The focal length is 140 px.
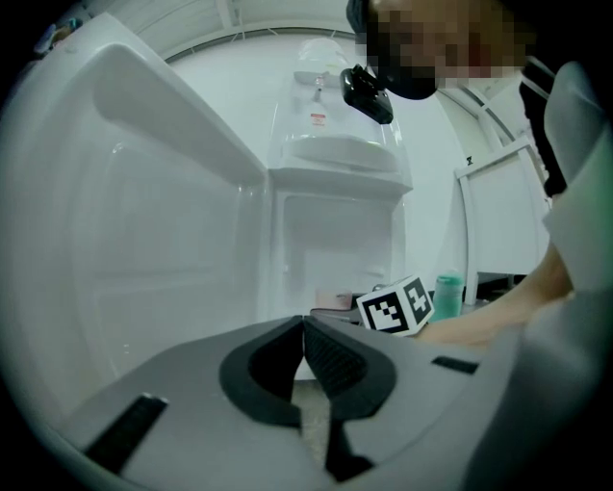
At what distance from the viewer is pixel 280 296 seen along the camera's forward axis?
0.894ft

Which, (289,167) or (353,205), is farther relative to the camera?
(353,205)

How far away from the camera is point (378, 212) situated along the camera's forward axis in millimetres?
283

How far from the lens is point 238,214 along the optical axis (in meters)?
0.200

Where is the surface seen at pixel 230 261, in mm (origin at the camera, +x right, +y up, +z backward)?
(-110, -23, -195)

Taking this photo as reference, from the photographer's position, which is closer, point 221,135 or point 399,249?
point 221,135

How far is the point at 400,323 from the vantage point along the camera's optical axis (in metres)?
0.156

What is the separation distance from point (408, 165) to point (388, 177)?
78 millimetres

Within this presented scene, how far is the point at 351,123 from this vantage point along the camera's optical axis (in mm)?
277

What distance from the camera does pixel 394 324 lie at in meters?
0.161

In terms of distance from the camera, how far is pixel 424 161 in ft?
1.929

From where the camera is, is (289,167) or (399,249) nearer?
(289,167)

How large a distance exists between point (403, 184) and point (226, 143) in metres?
0.302

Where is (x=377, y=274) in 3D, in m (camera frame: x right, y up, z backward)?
(0.159, -0.066, -0.301)

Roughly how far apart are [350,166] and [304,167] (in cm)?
8.2

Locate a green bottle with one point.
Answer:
(447, 291)

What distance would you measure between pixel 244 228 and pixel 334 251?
0.174 metres

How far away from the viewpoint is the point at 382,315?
173mm
